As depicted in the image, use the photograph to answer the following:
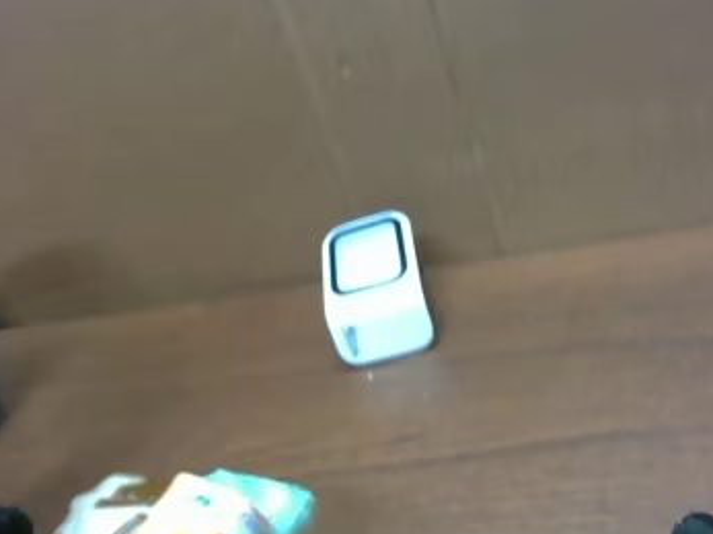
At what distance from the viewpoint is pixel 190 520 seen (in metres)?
0.311

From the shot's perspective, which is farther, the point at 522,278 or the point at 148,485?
the point at 522,278

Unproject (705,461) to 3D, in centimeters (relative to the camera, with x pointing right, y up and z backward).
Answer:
(21.3, -11.8, -40.0)

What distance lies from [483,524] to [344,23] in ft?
1.481

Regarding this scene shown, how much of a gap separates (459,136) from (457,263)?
13.9cm

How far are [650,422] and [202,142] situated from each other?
53.6cm

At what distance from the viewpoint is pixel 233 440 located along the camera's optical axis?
0.579 meters

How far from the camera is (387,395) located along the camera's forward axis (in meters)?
0.562

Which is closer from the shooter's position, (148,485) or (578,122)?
(148,485)

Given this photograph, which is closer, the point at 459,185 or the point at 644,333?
the point at 644,333

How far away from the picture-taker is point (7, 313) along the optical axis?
1.036 meters

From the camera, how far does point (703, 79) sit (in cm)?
55.6

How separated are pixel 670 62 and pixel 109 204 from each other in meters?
0.644

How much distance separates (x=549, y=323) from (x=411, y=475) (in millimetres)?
189

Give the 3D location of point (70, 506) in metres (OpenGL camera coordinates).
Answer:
(-0.252, -0.212, -0.575)

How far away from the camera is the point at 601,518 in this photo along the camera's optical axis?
39.0 cm

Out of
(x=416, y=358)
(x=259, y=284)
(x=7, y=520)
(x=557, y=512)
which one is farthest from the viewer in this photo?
(x=259, y=284)

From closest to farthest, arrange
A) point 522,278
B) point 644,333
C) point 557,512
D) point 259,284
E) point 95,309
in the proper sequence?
point 557,512
point 644,333
point 522,278
point 259,284
point 95,309

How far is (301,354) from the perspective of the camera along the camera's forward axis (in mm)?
666

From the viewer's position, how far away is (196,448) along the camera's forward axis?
58.9cm

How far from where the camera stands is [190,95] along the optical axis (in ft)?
2.359

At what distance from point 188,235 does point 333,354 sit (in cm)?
29.0

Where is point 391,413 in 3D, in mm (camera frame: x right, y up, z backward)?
(29, -120, -541)
